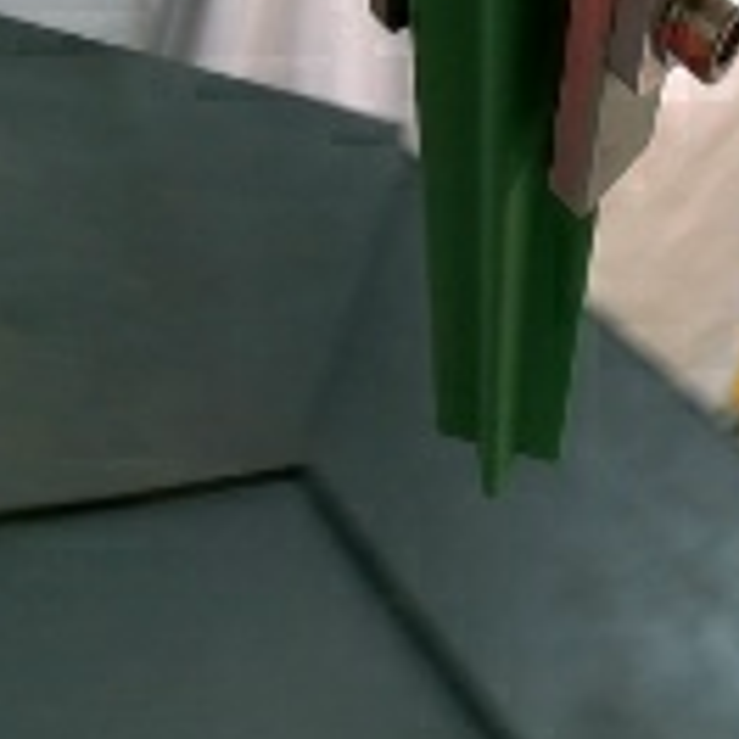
* **the surface at 719,30 distance from viewpoint:** 10.5cm
* **the surface at 36,685 distance from viewpoint:** 41.5cm
* **the surface at 204,657 distance from viewpoint:** 46.6cm
* **the surface at 243,573 distance from viewpoint:** 52.6cm
* **the surface at 260,669 distance from viewpoint:** 47.6cm
* **the surface at 198,249 distance from viewpoint:** 56.7cm
